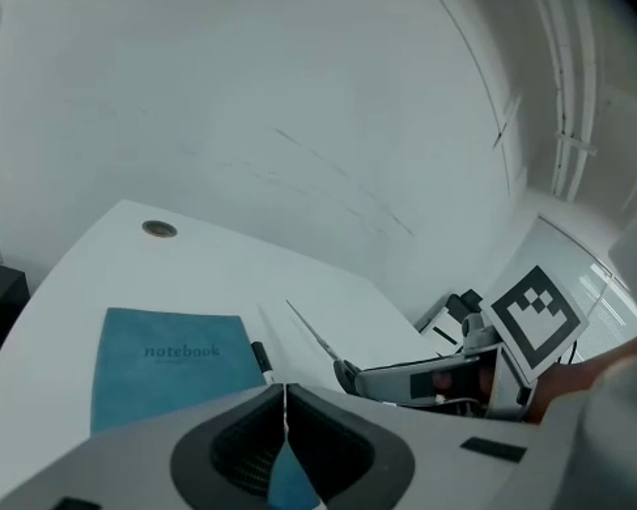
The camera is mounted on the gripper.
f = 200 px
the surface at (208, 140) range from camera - 51.7 centimetres
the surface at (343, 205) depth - 87.5 centimetres
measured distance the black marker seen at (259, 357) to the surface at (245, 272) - 19.8 centimetres
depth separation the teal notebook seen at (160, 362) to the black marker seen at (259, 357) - 7.0 centimetres
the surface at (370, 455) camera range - 4.2 centimetres
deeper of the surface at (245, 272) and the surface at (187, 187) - The surface at (187, 187)
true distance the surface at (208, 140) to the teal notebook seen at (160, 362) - 63.3 centimetres
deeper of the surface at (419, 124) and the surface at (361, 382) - The surface at (419, 124)
